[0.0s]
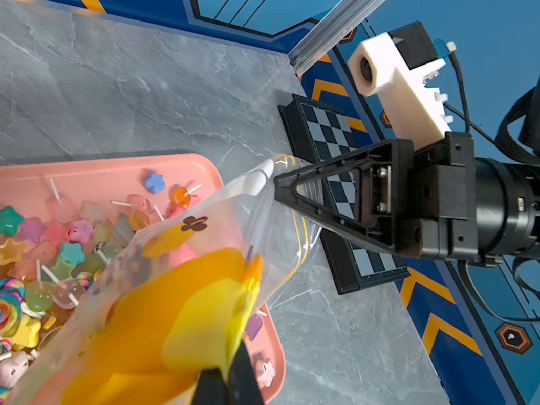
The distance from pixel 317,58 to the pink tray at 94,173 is 57.5 centimetres.
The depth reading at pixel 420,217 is 21.3 centimetres.
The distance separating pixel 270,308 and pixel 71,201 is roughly 25.6 centimetres.
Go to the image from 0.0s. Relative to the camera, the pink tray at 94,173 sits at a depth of 33.4 centimetres.
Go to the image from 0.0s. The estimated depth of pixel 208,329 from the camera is 9.9 centimetres.
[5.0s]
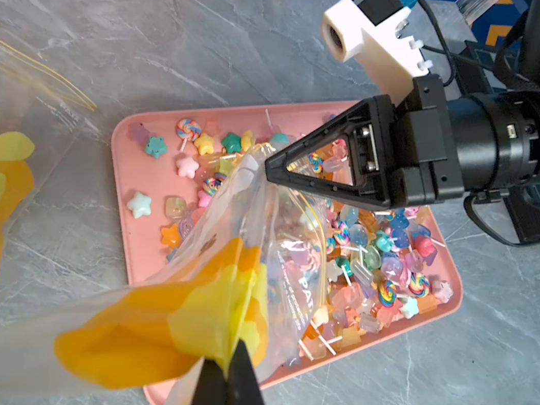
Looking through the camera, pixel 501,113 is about 21.4 centimetres away.
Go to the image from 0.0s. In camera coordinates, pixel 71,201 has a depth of 30.5 centimetres.
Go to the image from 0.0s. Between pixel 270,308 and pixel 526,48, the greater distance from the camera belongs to pixel 526,48.
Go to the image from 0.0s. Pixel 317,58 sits 75.3 centimetres from the camera.
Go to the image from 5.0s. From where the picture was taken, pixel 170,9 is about 42.4 centimetres away.
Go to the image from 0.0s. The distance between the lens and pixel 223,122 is 50.6 centimetres.
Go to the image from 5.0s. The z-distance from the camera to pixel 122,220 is 31.1 centimetres.
